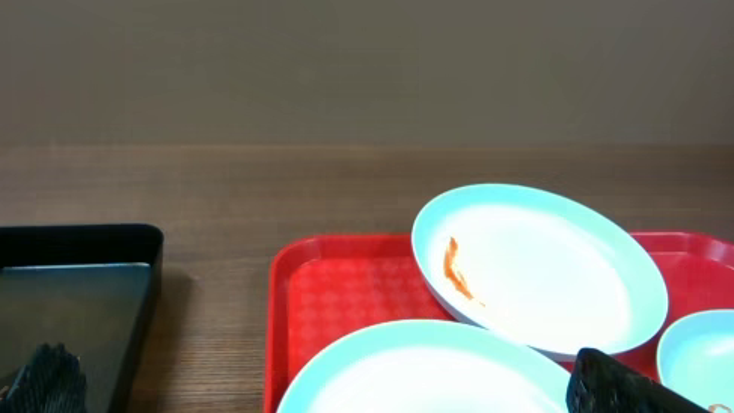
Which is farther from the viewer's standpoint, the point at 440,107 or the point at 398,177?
the point at 440,107

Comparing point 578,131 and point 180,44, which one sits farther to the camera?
point 578,131

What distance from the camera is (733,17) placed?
0.615 meters

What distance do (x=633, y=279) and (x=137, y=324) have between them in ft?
1.160

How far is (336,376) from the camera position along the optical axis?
0.287 meters

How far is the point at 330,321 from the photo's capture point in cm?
34.3

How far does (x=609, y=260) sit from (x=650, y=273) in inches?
1.25

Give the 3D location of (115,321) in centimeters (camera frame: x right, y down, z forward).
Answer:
(-17.2, 7.9, 32.0)

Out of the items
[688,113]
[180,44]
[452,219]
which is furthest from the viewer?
[688,113]

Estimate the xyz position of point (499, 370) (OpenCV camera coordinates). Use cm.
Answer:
(8.0, 10.0, 30.6)

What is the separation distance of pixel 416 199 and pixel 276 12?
0.257 meters

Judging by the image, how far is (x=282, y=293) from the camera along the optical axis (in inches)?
14.19

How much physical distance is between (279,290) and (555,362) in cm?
19.2

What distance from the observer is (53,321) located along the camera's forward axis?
12.36 inches

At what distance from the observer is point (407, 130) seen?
2.068 ft

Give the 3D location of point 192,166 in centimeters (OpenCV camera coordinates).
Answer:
(-19.9, -4.5, 54.2)

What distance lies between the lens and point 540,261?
1.355 ft

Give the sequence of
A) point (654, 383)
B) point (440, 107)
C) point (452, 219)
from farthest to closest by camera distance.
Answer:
point (440, 107) > point (452, 219) > point (654, 383)

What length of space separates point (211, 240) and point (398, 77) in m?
0.306

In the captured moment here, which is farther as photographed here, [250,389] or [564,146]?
[564,146]

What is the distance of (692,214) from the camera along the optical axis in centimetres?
52.8

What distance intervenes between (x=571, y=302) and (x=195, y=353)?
0.274m

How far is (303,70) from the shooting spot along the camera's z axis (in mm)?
570
